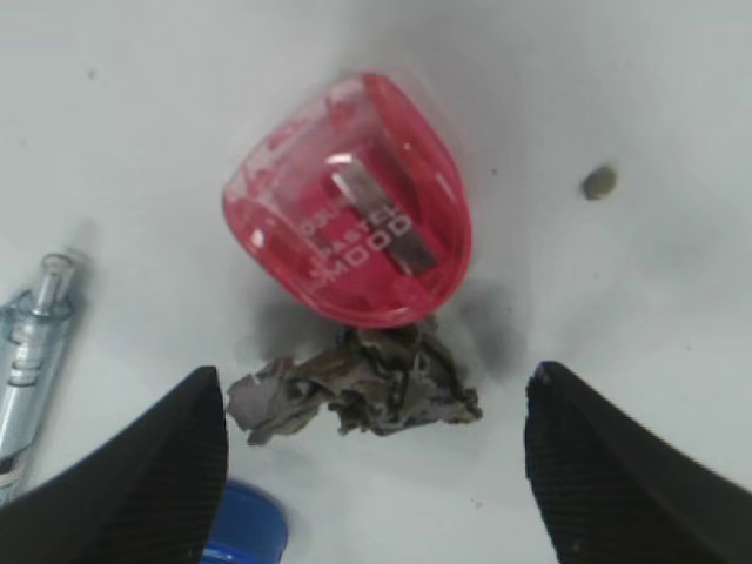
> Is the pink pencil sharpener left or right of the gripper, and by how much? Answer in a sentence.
For the fingers to line up with the pink pencil sharpener, the hand should shift 0.4 centimeters left.
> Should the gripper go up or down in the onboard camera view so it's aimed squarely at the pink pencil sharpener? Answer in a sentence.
In the camera picture, the jaws need to travel toward the pink pencil sharpener by going up.
